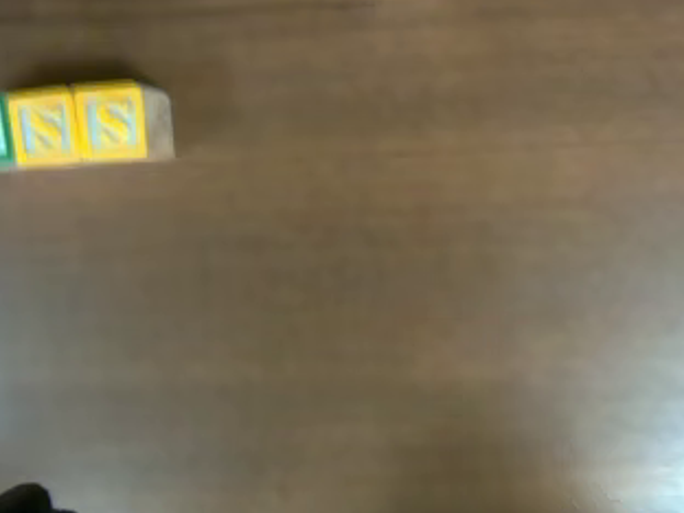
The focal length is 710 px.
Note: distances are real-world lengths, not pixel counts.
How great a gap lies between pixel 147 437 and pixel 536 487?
7.76 inches

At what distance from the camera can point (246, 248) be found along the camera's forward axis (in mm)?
351

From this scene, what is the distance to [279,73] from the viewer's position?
33.9 cm

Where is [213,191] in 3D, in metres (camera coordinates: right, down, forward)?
(-0.061, -0.031, 0.351)

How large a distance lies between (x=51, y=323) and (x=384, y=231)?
0.579 ft

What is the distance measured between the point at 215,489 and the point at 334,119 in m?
0.196

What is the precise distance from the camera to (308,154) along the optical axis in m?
0.341

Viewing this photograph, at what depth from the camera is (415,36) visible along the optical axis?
32.6 centimetres

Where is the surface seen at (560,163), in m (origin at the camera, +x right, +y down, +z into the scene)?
(0.101, -0.043, 0.321)

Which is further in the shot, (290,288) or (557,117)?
(290,288)

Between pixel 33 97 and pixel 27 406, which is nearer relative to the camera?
pixel 33 97

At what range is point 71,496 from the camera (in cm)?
38.2

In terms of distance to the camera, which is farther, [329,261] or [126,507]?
[126,507]

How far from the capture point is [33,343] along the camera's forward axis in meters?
0.376

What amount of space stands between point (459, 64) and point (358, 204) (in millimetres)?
80

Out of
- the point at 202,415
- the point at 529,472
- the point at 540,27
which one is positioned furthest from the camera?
the point at 202,415

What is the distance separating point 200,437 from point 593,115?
9.75 inches

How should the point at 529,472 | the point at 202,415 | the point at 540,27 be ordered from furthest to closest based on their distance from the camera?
1. the point at 202,415
2. the point at 529,472
3. the point at 540,27

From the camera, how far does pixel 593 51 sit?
313 millimetres

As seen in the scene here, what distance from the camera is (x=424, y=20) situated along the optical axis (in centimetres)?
32.5

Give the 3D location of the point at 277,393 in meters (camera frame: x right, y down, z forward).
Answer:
(-0.031, 0.068, 0.357)

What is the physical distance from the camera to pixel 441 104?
1.074ft

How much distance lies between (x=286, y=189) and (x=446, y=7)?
11.2cm
